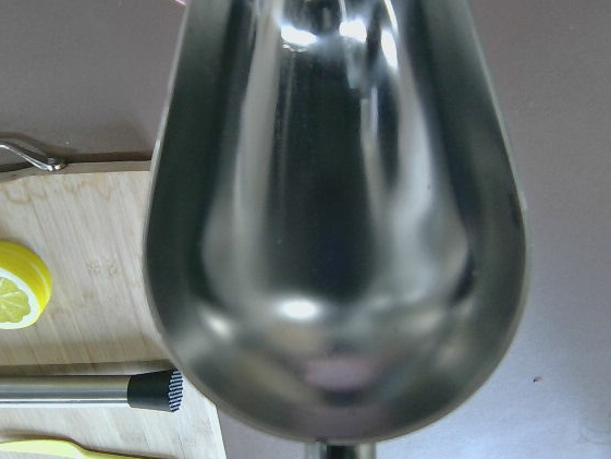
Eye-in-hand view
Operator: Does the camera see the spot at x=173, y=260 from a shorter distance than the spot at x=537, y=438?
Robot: Yes
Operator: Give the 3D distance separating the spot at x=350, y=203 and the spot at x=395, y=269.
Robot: Roughly 2.2 cm
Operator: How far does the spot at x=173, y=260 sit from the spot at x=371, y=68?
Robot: Roughly 7.3 cm
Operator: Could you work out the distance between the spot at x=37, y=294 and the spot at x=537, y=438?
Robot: Roughly 43.3 cm
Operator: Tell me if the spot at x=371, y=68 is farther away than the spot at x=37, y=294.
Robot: No
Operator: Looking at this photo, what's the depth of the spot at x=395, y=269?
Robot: Roughly 13.3 cm
